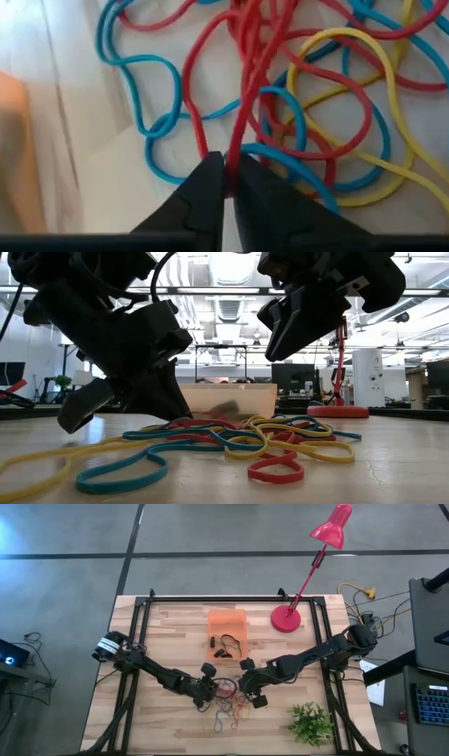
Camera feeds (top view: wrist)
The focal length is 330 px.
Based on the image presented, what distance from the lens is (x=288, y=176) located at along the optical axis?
0.353 ft

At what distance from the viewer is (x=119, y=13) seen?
0.161m

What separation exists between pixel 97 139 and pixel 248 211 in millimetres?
101

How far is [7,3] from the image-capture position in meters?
0.231

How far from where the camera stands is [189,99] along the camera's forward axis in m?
0.132

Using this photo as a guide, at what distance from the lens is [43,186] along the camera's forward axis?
17.2 cm

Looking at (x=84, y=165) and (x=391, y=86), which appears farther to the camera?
(x=84, y=165)

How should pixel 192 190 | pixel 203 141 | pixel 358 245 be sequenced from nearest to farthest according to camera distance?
pixel 358 245 → pixel 192 190 → pixel 203 141

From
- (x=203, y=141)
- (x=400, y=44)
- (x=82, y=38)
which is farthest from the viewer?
(x=82, y=38)

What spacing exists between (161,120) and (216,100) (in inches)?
1.04

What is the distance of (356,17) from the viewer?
104 millimetres

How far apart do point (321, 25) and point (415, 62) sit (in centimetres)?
3.1

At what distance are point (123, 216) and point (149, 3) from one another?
100 millimetres

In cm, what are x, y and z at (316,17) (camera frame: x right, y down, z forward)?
(3.1, -3.7, 11.3)

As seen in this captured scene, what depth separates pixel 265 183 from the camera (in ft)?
0.269

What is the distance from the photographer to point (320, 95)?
106 mm

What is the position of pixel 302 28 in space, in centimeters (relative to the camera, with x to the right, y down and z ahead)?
(2.6, -3.4, 11.4)

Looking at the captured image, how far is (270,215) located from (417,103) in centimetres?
5.7

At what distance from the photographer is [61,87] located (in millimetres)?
179

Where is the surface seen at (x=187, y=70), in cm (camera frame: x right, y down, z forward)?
(-1.5, -2.3, 13.4)

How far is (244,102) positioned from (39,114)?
0.141m

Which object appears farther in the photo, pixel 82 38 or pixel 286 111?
pixel 82 38

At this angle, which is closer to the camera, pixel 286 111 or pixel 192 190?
pixel 192 190
